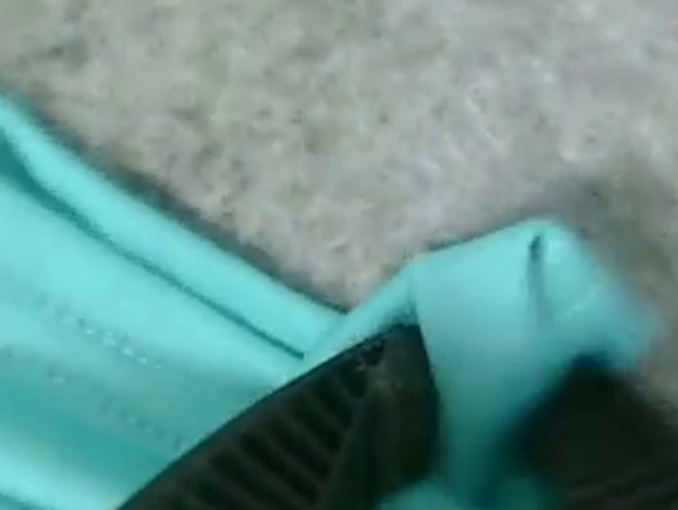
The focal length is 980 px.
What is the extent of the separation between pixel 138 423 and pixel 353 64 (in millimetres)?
49

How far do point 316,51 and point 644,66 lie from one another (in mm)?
37

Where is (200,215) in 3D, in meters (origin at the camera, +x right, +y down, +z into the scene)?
(-0.016, -0.005, 0.118)

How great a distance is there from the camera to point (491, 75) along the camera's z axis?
0.109m

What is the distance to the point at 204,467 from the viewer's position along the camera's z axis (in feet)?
0.341

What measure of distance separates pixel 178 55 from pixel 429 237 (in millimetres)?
35

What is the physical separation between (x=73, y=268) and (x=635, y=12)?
0.069 m

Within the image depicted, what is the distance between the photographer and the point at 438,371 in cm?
11.8

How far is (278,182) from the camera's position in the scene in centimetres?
11.7

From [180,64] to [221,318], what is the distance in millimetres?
29

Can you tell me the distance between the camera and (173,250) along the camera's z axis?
116 millimetres

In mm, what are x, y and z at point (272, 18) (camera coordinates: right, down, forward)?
(-7, -26, 109)

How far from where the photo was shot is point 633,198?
11.3 centimetres

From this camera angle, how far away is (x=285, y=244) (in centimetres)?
11.9

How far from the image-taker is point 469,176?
0.113m

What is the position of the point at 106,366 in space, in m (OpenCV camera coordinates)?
(-0.027, 0.013, 0.121)

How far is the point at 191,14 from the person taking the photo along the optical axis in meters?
0.110

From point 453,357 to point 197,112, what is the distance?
0.041m
